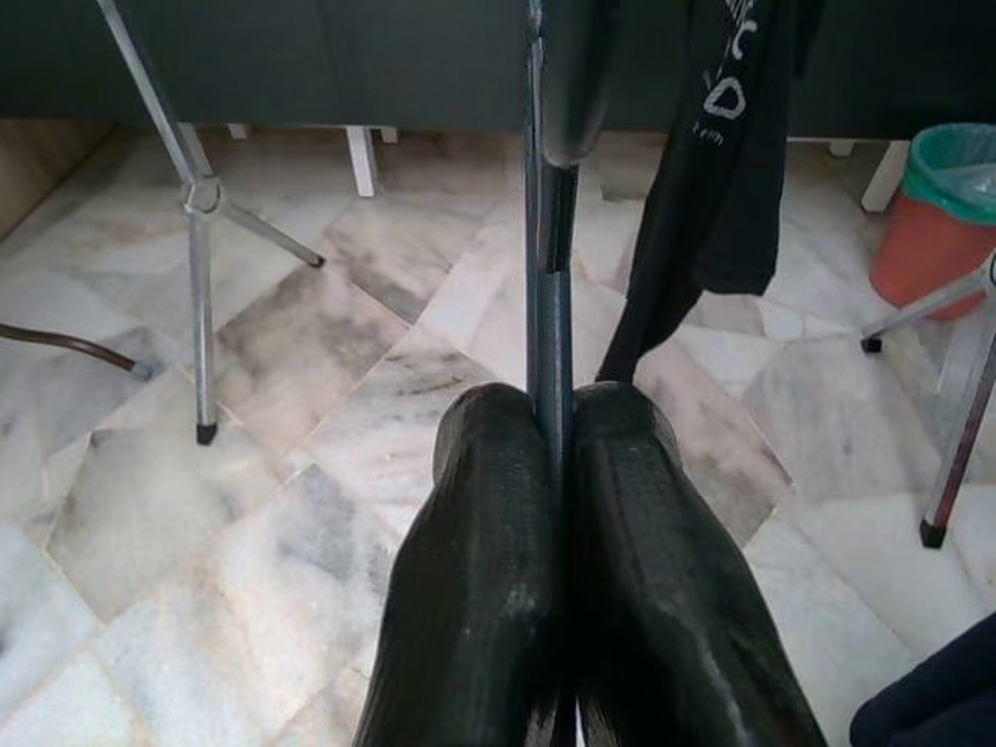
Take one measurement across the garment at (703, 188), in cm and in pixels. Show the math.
Physical size ~ 13.0 cm
Edges: (655, 177), (779, 207)
Apparent size = sqrt((779 - 655)**2 + (207 - 177)**2) = 128 px
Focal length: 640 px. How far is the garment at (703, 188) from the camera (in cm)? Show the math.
Distance = focal length * physical size / apparent size = 640 * 13.0 / 128 = 65.0 cm
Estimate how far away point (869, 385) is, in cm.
107.7
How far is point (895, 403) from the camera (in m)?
1.048
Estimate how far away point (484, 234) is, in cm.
135.3
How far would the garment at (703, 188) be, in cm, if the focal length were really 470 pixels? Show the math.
Distance = focal length * physical size / apparent size = 470 * 13.0 / 128 = 47.7 cm
